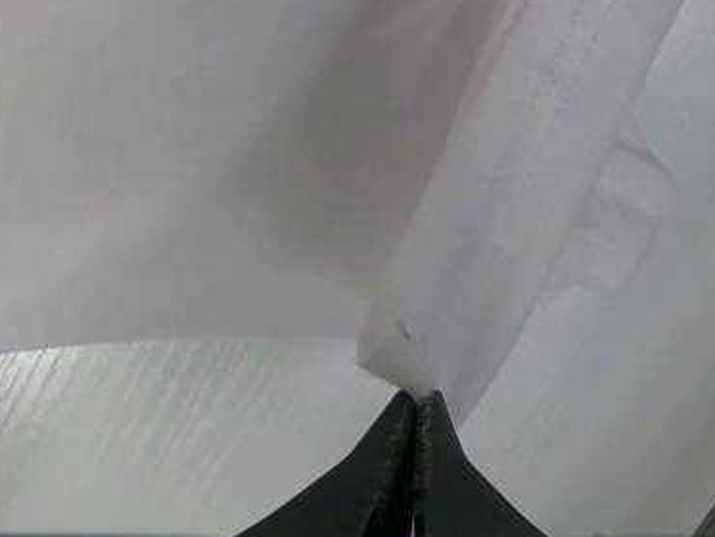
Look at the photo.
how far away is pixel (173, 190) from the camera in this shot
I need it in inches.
8.8in.

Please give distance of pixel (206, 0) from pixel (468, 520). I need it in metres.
0.171m.

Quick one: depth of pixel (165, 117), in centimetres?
21.8cm.

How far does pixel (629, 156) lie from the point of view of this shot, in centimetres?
24.8cm.

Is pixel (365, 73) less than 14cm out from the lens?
No.

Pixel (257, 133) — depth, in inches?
8.8in.

